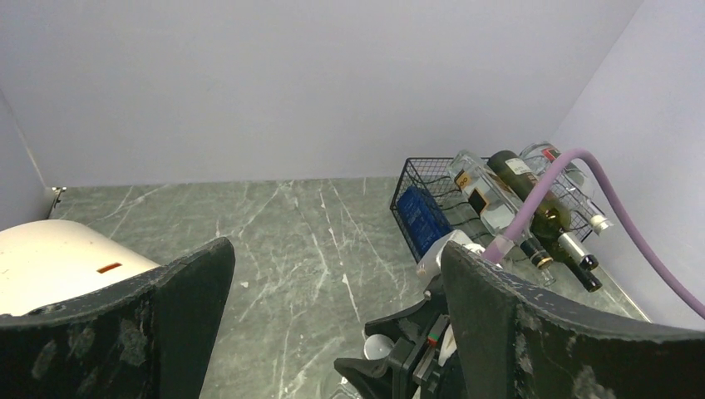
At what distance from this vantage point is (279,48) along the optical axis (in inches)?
24.99

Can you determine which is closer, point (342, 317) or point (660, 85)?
point (342, 317)

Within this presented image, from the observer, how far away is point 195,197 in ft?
2.435

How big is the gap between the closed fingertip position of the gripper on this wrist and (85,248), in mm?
324

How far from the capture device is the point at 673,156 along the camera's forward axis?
0.719m

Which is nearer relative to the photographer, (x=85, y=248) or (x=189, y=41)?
(x=85, y=248)

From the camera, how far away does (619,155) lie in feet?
2.686

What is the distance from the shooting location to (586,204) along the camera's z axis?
2.286ft

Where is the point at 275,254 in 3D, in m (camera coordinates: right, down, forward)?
(-0.143, 0.100, 0.676)

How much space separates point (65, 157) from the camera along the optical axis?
26.15 inches

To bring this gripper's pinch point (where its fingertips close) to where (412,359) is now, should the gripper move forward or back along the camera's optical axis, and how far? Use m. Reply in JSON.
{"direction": "forward", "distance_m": 0.096}

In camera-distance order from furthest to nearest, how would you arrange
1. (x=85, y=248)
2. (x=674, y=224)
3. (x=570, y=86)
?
(x=570, y=86)
(x=674, y=224)
(x=85, y=248)

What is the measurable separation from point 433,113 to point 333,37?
11.68 inches

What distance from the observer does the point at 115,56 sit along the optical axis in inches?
22.61

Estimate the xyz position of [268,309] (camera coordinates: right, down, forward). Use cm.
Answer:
(-13.8, 17.9, 59.3)

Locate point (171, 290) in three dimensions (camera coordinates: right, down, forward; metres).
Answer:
(-0.048, 0.024, 0.096)

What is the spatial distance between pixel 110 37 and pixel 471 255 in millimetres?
662

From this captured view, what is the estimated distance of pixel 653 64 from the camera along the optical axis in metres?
0.745

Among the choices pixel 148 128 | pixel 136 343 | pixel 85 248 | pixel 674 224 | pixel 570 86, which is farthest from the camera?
pixel 570 86

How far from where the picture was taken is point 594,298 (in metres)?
0.746

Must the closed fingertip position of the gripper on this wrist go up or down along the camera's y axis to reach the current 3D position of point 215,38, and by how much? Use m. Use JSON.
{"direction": "up", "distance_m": 0.290}

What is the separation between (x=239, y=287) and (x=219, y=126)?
1.038 feet

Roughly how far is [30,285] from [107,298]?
12.18 inches

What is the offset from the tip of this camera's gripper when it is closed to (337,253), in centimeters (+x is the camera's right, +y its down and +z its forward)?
(-2.1, 8.3, 55.7)

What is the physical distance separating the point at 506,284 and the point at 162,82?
68.3 centimetres

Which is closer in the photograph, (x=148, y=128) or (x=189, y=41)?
(x=189, y=41)

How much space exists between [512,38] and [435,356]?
2.370 feet
